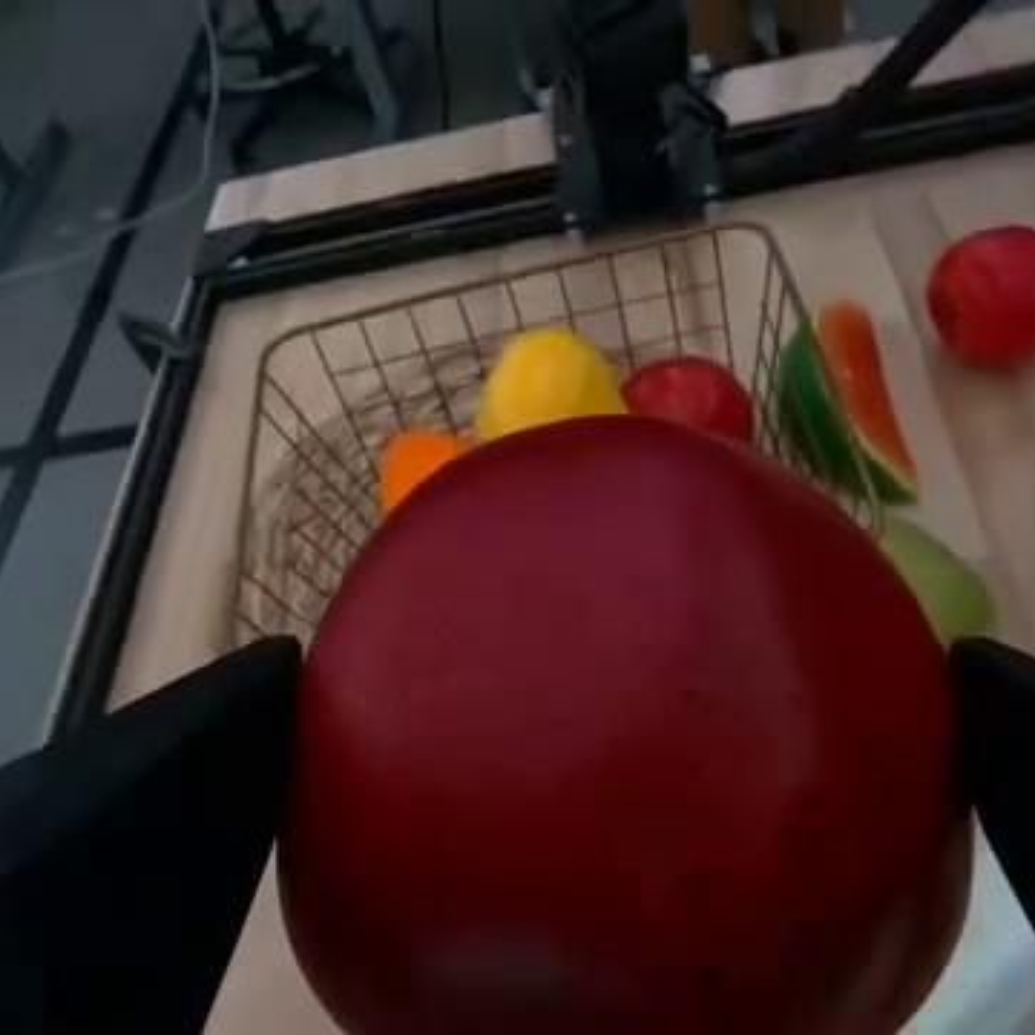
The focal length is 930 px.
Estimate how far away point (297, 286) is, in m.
0.77
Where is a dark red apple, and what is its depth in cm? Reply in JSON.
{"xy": [628, 829], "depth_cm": 7.8}
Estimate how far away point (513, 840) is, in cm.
7.8
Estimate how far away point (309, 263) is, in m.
0.77
